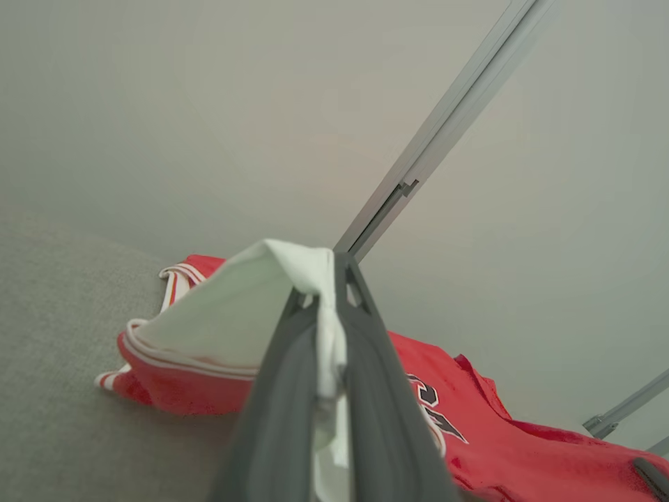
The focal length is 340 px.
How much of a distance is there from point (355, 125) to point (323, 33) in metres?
0.132

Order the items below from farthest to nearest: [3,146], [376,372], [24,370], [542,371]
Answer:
1. [542,371]
2. [3,146]
3. [24,370]
4. [376,372]

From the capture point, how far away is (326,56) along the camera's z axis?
0.466m

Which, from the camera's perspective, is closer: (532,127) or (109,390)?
(109,390)

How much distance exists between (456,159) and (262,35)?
1.149 feet

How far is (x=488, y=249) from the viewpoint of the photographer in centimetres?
67.1

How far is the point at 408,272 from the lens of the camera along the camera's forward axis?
681mm

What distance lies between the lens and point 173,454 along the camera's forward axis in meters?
0.179

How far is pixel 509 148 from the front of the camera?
564mm

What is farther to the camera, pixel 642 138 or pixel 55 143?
pixel 642 138

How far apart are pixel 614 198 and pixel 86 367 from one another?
824 millimetres

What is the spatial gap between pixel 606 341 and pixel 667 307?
0.164 m

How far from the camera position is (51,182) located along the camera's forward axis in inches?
20.09

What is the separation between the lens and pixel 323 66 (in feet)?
1.550

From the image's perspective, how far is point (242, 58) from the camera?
0.456 metres

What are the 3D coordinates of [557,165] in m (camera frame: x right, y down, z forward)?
(0.392, -0.150, 0.589)

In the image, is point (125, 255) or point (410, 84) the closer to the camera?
point (125, 255)

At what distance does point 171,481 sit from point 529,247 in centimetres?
70.1

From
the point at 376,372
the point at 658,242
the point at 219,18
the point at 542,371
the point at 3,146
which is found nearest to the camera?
the point at 376,372

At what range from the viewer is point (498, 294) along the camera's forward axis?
733mm

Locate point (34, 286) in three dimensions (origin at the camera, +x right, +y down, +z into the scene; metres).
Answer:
(-0.190, 0.023, 0.213)

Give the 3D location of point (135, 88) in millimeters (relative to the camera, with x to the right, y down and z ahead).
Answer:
(-273, -223, 459)

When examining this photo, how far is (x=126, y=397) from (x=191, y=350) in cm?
8.9
